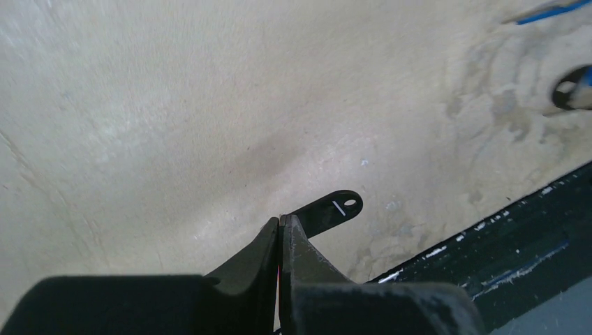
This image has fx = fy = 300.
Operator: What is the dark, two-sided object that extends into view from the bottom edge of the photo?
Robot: A black gripper
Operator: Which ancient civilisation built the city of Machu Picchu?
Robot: Machu Picchu was built by the Inca civilisation.
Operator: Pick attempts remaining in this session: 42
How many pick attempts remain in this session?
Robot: There are 42 pick attempts remaining in this session.
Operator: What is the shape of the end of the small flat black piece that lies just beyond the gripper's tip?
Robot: Rounded
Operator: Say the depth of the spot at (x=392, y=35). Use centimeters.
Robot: 20.0 cm
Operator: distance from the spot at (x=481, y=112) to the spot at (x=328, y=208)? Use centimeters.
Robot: 14.0 cm
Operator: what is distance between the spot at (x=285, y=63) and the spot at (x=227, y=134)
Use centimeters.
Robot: 5.8 cm
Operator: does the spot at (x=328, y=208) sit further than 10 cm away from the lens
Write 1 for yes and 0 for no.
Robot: 1
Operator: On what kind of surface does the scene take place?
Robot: A worn, beige flat surface
